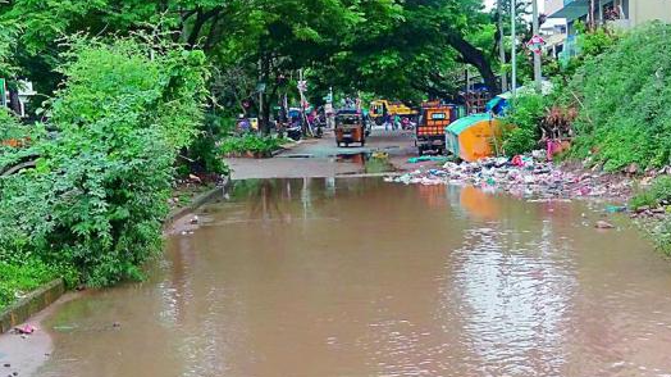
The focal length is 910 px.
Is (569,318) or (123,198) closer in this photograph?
(569,318)

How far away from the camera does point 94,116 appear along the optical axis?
10.7m

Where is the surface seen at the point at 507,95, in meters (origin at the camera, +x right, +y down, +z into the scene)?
(5.78, -3.11, 30.40)

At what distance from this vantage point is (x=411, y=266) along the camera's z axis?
11.0 m

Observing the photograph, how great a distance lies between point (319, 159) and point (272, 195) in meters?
14.9

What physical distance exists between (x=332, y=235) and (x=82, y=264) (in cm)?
474

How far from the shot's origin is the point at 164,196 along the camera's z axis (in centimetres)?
1101

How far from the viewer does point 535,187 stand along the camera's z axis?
20518 millimetres

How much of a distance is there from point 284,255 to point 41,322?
416cm

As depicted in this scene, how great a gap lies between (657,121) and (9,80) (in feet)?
47.8

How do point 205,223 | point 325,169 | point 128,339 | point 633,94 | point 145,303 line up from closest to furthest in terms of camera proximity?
point 128,339, point 145,303, point 205,223, point 633,94, point 325,169

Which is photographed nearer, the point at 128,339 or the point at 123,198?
the point at 128,339

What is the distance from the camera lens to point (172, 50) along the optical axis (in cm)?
1390

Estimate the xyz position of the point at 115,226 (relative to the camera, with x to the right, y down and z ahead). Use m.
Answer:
(-2.48, 0.43, 10.35)

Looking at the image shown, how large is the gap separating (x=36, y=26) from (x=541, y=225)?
10.4 meters

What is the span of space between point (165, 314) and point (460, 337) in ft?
9.64

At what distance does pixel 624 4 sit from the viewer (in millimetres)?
34407

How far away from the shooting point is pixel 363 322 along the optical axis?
814 cm

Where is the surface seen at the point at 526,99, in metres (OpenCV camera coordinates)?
(5.76, -2.67, 27.24)

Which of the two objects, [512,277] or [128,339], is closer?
[128,339]

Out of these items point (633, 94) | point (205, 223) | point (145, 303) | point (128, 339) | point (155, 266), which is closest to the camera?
point (128, 339)

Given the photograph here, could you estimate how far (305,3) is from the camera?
22203mm

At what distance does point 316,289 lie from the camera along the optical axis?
32.0 feet
